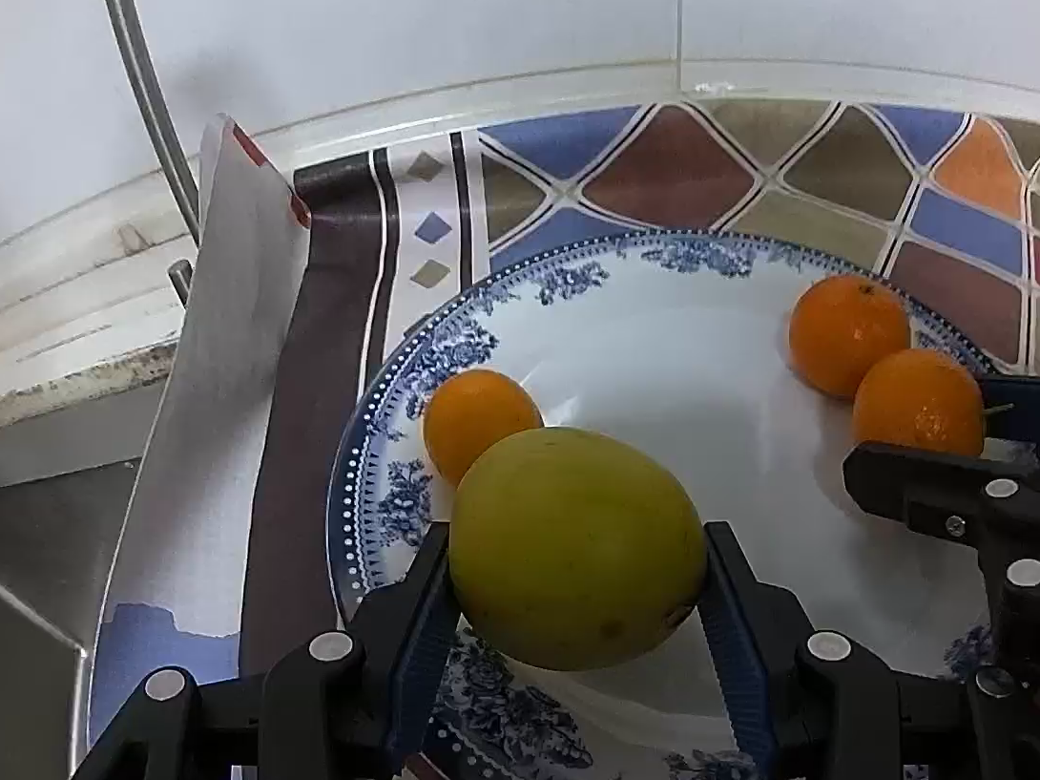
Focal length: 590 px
**Question:** How far off is the blue-and-white plate at (640, 338) from whoever took this picture? Answer in inches.
**Answer:** 7.9 in

**Question:** The large yellow-green fruit at (576, 558) — how wide is it in reality? Answer in inches.
**Answer:** 1.8 in

